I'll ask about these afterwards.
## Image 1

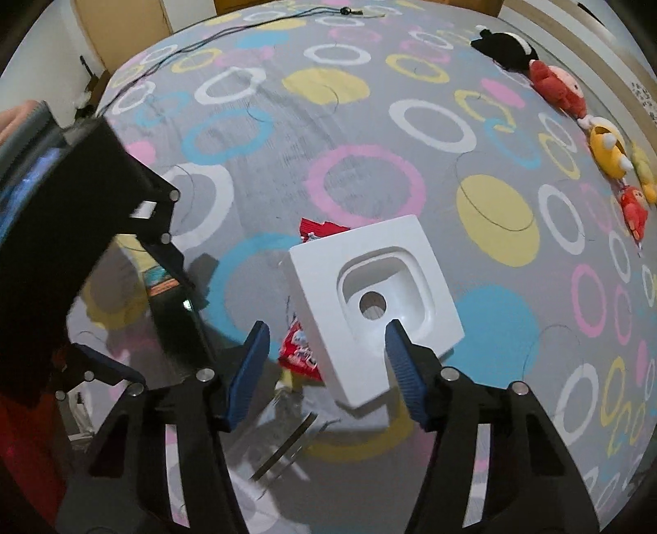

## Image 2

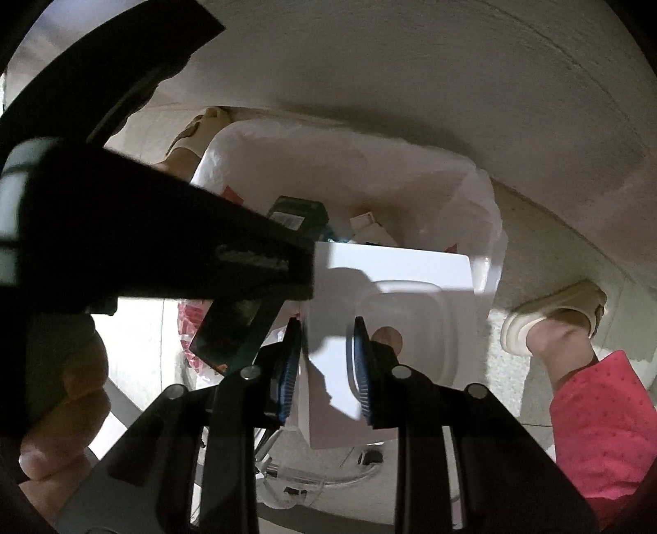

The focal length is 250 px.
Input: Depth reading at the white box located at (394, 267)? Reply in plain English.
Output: From where the picture was taken, the white box located at (394, 267) is about 11.7cm away.
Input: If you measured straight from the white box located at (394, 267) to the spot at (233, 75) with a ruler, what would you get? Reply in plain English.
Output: Between the white box located at (394, 267) and the spot at (233, 75), the distance is 13.4cm.
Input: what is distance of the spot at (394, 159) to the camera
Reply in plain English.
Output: The range from the camera to the spot at (394, 159) is 13.8cm.
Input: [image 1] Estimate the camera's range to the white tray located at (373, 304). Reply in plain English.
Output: The estimated depth of the white tray located at (373, 304) from the camera is 17.3cm.
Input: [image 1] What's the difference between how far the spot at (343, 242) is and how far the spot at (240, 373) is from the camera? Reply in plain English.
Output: Relative to the camera, the spot at (343, 242) is deeper than the spot at (240, 373) by 6.5cm.
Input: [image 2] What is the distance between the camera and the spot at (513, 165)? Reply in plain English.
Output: Measured from the camera, the spot at (513, 165) is 10.3cm away.
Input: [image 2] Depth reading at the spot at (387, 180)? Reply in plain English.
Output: The photo places the spot at (387, 180) at a depth of 15.7cm.
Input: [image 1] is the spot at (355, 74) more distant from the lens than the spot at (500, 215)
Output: Yes.
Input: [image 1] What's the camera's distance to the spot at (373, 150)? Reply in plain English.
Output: The camera sees the spot at (373, 150) at a depth of 22.9cm.
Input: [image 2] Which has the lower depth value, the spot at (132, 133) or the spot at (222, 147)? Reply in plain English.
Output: Looking at the spot at (132, 133) and the spot at (222, 147), the camera sits closer to the spot at (222, 147).
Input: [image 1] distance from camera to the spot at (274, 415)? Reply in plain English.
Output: The camera depth at the spot at (274, 415) is 14.6cm.
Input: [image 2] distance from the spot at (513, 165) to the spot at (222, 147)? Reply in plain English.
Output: The distance of the spot at (513, 165) from the spot at (222, 147) is about 18.4cm.
